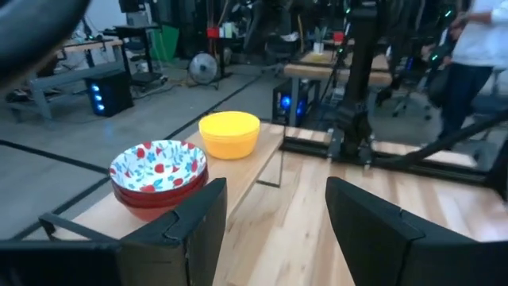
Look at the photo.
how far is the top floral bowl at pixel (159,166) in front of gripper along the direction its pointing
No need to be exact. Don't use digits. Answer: ten inches
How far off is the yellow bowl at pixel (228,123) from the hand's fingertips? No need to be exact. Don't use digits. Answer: seventeen inches
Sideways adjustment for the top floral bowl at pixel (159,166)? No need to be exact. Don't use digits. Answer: left six inches
